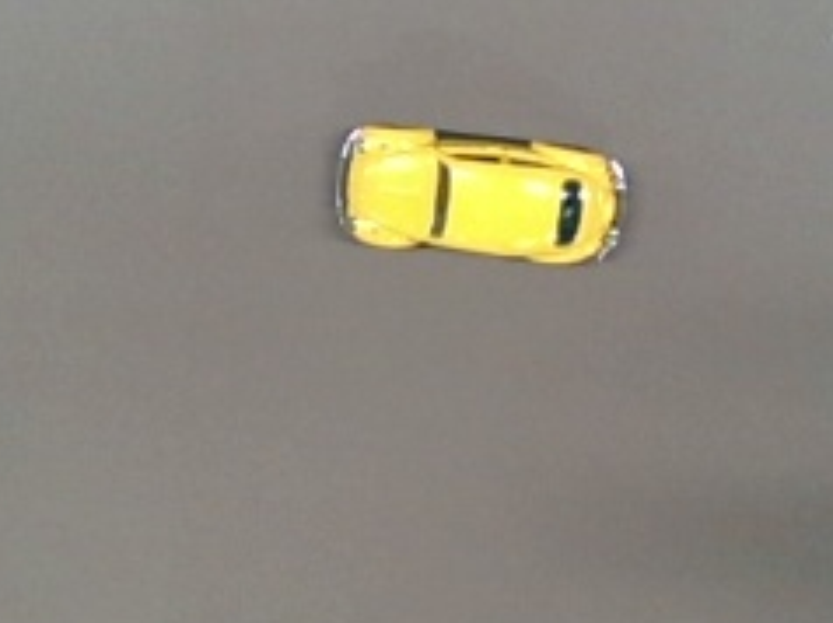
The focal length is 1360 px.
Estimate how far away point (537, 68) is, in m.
0.54
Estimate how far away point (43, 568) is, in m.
0.59
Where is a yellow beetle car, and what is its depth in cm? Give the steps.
Position in the image: (418, 187)
Endpoints: (336, 180), (621, 209)
Size in the image = sqrt((621 - 336)^2 + (209 - 180)^2) = 286 px
Physical size ≈ 11.2 cm
Distance from the camera = focal length * physical size / size in the image = 1360 * 11.2 / 286 = 53.3 cm
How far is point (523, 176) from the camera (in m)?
0.51
